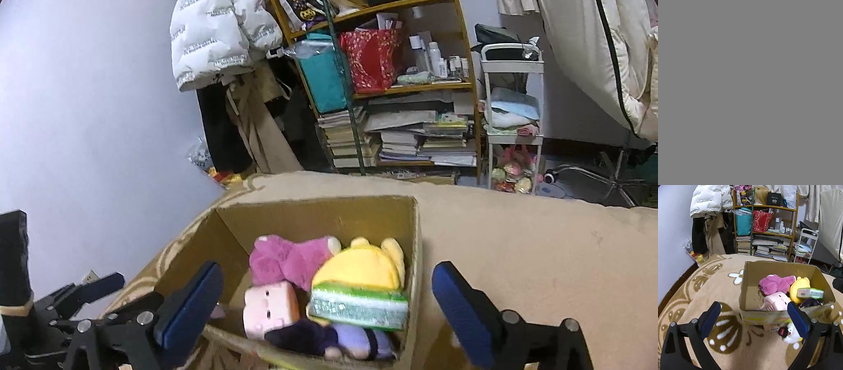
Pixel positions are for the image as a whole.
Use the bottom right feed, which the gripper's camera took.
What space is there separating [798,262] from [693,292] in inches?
45.58

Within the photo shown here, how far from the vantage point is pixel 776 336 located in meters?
0.194

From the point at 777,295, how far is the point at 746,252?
0.922 m

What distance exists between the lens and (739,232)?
2.942 feet

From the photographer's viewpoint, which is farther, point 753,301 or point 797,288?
point 753,301

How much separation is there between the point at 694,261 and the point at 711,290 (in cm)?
104.7

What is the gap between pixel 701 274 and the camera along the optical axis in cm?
39.5

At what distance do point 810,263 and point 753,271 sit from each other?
1.354 meters

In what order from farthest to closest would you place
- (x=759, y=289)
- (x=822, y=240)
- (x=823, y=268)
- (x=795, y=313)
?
(x=823, y=268) → (x=822, y=240) → (x=759, y=289) → (x=795, y=313)

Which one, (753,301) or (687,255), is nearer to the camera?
(753,301)

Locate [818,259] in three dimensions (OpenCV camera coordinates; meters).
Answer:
(1.125, -0.304, 1.104)

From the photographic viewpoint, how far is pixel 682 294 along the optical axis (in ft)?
0.990

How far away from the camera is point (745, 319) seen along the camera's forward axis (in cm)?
17.8

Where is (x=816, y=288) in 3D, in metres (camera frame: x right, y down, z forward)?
(0.224, 0.037, 0.236)

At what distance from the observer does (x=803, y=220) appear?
0.825 m

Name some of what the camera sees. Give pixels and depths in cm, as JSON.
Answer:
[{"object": "cardboard box", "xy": [783, 270], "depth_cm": 25.7}, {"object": "beige blanket", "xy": [705, 292], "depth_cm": 29.3}]

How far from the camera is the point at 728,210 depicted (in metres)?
0.695

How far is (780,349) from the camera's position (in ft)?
0.536
